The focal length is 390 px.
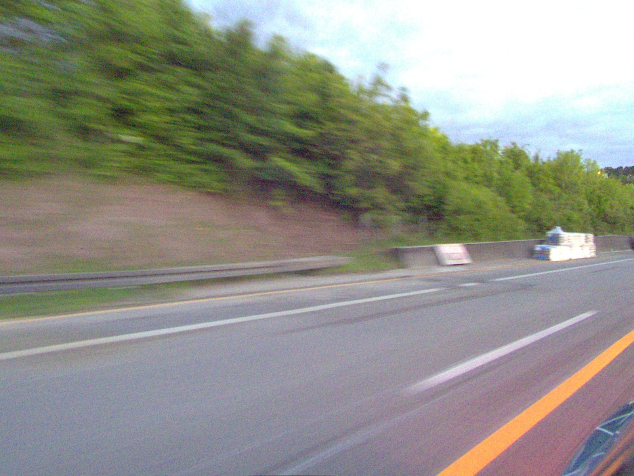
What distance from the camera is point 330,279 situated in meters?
12.4

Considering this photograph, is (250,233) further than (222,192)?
No

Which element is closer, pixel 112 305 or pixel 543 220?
pixel 112 305

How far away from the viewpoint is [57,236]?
1168 centimetres

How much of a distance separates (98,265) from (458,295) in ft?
33.2

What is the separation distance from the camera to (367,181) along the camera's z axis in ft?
71.9

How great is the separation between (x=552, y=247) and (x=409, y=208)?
9319mm

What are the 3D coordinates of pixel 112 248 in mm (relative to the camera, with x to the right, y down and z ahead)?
(-6568, 322, 12260)

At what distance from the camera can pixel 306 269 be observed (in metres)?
13.8

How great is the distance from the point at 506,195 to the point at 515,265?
1313 cm

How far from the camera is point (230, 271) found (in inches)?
413

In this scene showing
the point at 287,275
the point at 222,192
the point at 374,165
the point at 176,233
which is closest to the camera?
the point at 287,275

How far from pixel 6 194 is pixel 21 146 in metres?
2.20

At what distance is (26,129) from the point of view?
13443mm

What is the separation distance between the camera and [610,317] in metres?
7.76

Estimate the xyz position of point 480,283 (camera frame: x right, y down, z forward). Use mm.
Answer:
(5119, 1374, 12733)

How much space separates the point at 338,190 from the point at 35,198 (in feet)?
43.1

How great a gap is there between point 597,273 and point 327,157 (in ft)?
43.9

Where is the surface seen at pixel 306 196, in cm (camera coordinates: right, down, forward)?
(-64, -223, 2228)

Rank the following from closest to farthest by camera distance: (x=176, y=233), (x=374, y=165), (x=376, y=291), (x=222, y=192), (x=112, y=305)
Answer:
(x=112, y=305), (x=376, y=291), (x=176, y=233), (x=222, y=192), (x=374, y=165)

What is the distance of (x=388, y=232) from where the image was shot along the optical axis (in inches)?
892

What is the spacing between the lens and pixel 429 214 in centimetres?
2569

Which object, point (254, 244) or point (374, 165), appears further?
point (374, 165)
